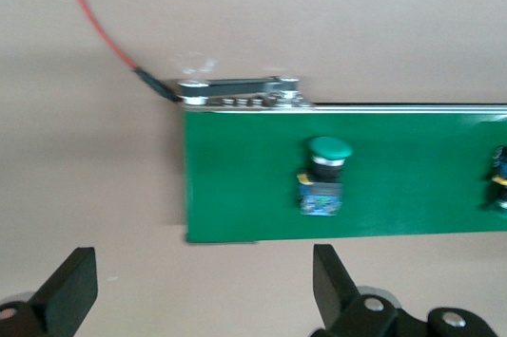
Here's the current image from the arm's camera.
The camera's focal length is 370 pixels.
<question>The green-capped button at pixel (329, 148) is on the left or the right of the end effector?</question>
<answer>right</answer>
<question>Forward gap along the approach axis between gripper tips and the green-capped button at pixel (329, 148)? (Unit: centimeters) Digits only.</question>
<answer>21.7</answer>
